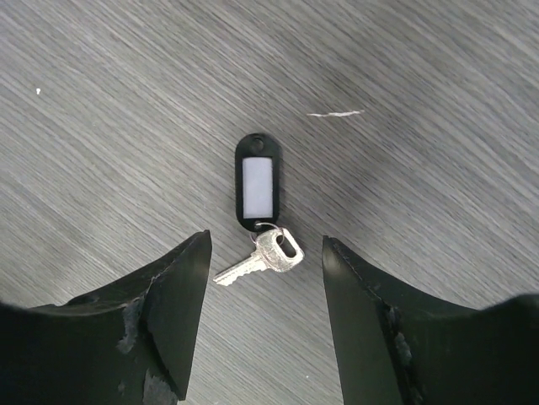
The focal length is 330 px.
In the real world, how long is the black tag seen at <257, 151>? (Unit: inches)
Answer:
1.9 inches
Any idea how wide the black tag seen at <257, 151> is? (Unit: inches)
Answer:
0.8 inches
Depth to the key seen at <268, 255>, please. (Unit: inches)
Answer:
6.8 inches
